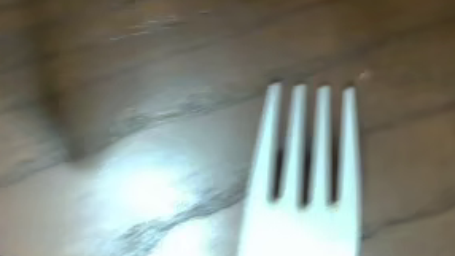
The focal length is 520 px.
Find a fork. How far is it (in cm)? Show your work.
Pixel: (299, 231)
Endpoints: (240, 241), (356, 249)
Apparent span = sqrt((356 - 240)^2 + (249 - 241)^2) = 116 px
Physical span: about 2.8 cm
Depth = focal length * physical span / apparent span = 520 * 2.8 / 116 = 12.6 cm
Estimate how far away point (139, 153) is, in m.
0.12
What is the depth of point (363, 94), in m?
0.11
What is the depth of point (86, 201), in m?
0.12
